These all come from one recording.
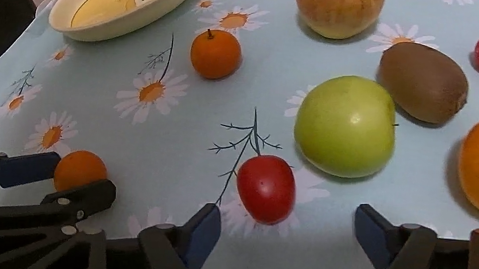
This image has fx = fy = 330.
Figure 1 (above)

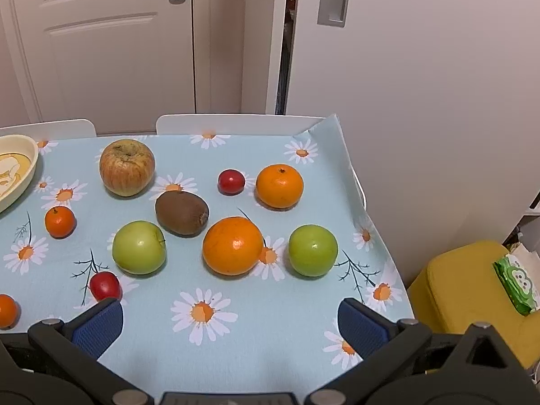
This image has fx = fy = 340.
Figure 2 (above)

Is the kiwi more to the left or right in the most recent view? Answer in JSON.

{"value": "left"}

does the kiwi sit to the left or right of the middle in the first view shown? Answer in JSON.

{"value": "right"}

